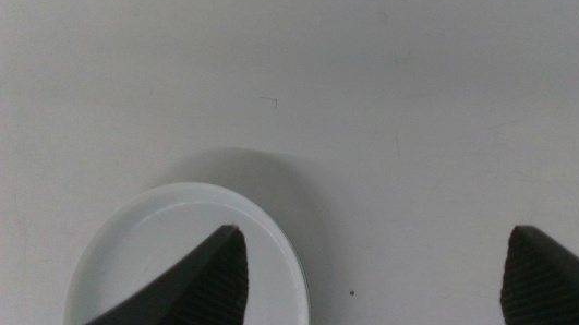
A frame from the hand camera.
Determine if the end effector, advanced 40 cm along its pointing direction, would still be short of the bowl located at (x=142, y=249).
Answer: no
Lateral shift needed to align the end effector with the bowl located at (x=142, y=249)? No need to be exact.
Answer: 17 cm to the left
